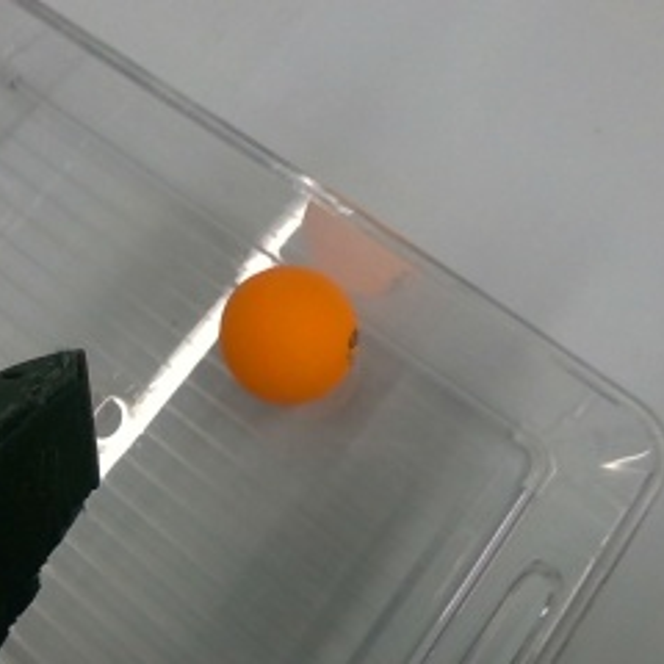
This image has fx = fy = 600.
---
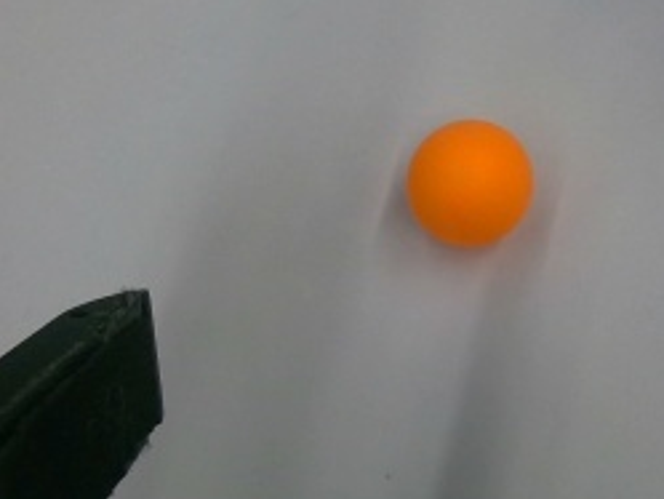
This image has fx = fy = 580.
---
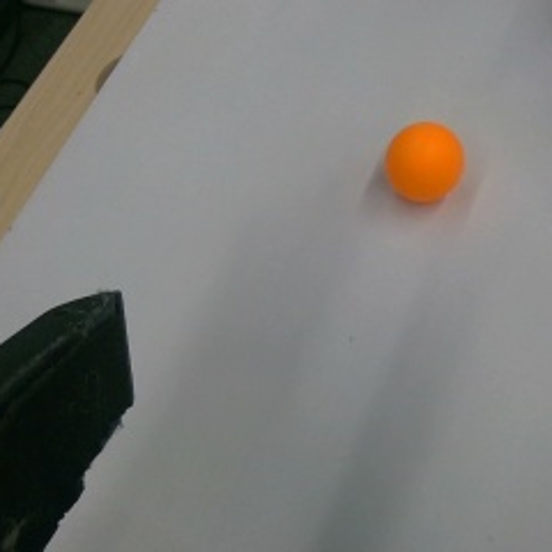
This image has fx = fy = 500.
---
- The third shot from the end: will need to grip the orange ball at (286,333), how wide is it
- 3.8cm
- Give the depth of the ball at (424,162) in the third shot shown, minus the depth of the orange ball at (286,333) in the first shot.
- 8.1cm
